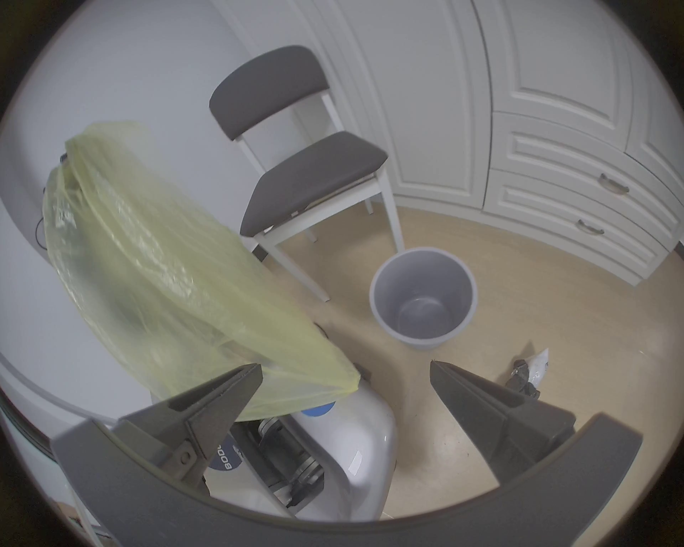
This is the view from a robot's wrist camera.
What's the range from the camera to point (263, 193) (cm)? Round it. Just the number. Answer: 47
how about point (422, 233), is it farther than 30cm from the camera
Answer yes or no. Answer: Yes
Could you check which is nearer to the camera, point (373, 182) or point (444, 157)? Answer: point (373, 182)
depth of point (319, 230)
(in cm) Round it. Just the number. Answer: 100
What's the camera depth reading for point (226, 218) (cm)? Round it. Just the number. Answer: 85
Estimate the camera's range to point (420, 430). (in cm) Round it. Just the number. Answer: 40
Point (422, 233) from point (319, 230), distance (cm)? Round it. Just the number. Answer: 54
